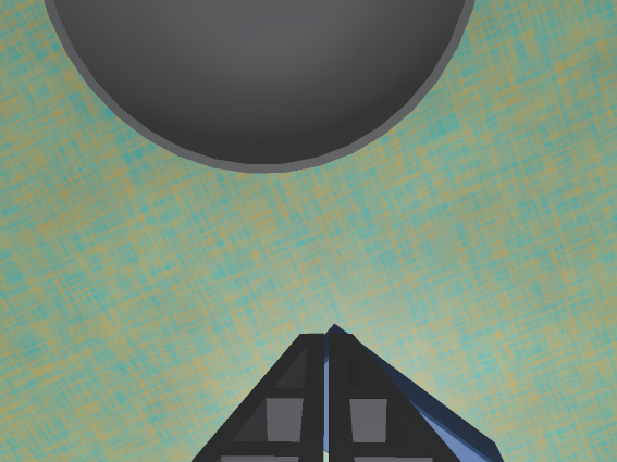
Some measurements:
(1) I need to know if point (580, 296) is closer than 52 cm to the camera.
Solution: yep
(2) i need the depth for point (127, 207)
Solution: 22.7 cm
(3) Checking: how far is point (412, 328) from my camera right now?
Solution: 23.9 cm
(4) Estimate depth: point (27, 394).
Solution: 25.0 cm
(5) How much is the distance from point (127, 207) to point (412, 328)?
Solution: 12.3 cm
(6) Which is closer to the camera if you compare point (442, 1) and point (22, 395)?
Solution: point (442, 1)
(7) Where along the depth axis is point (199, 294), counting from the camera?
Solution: 23.6 cm
